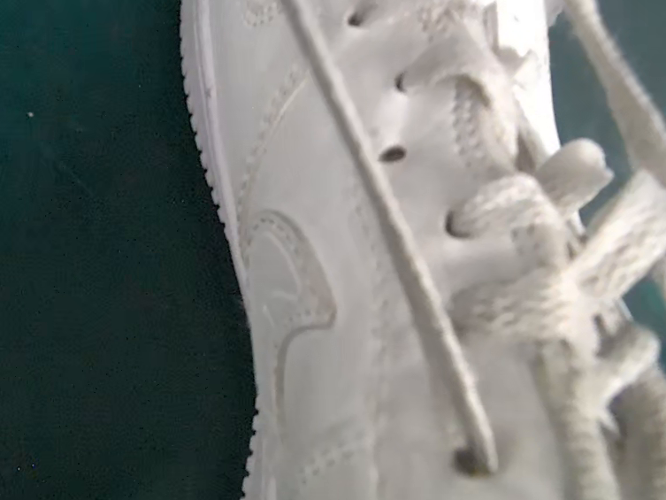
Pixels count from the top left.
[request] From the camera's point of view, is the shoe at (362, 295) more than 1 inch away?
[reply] yes
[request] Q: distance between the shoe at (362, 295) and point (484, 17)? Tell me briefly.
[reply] That's roughly 2.3 inches.
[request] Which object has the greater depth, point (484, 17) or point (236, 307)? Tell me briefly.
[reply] Point (236, 307) lies farther out.
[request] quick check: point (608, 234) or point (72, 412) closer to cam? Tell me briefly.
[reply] Point (608, 234), by the look of it.
